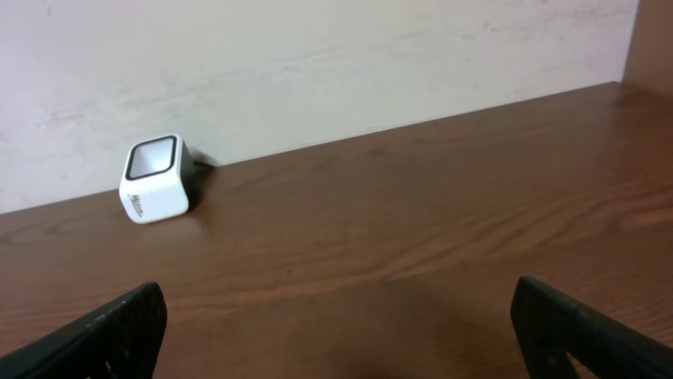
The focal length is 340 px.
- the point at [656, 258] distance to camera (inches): 11
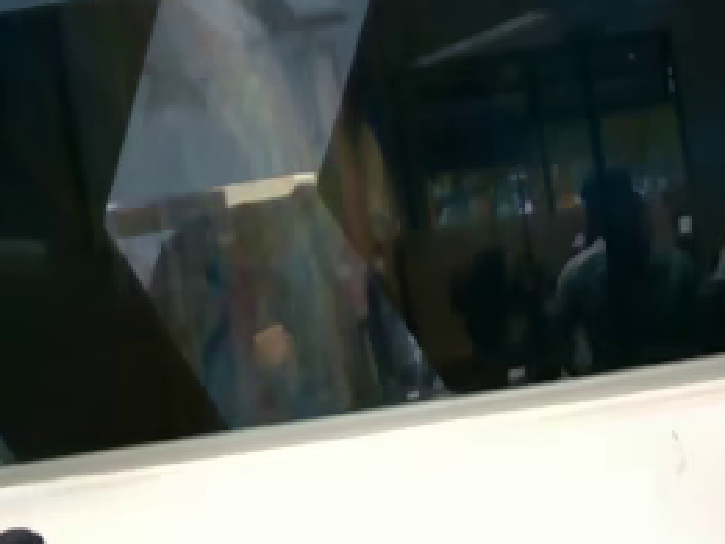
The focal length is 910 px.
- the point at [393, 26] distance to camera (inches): 33
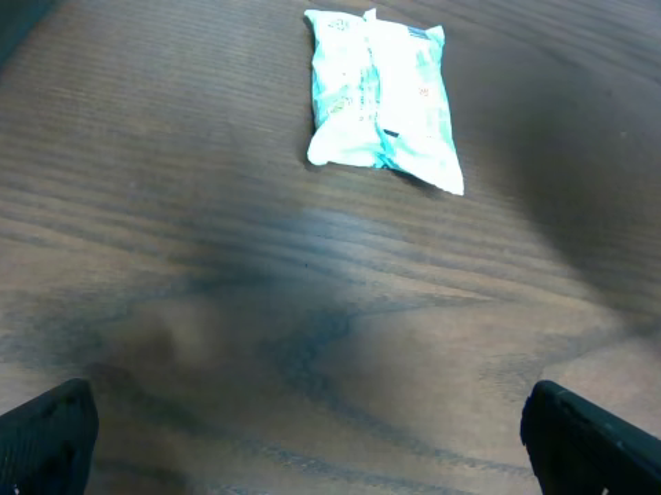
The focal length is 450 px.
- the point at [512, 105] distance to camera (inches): 11
